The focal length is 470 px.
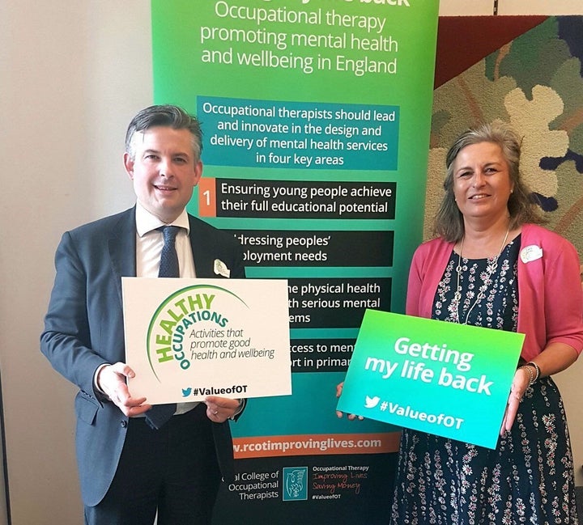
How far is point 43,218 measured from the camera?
2.04 meters

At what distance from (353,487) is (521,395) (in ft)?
3.05

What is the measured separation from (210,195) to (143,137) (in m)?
0.49

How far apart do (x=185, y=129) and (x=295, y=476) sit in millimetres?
1465

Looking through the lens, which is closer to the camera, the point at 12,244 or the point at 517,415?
the point at 517,415

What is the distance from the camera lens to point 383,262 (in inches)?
75.0

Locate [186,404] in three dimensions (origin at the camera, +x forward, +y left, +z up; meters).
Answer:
(1.38, 0.31, -0.42)

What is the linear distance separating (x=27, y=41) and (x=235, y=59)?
93cm

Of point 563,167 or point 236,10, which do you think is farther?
point 563,167

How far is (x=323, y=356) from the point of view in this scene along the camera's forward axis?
192cm

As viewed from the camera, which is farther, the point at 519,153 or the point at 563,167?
the point at 563,167

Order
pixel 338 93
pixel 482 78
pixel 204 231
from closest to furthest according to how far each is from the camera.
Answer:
pixel 204 231 → pixel 338 93 → pixel 482 78

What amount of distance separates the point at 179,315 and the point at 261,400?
0.79 meters

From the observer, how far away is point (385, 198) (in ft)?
6.14

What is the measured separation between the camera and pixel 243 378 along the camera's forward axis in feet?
4.35

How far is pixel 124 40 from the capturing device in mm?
2004

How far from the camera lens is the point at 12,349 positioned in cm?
210

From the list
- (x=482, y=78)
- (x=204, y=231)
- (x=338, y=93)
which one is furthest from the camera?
(x=482, y=78)

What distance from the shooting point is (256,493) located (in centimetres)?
197

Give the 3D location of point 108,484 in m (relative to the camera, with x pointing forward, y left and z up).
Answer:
(1.33, 0.52, -0.63)

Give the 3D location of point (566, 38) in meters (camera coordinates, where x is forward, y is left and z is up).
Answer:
(2.07, -1.21, 0.99)

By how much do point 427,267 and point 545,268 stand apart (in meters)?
0.38

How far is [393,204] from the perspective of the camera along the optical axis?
1.88 meters
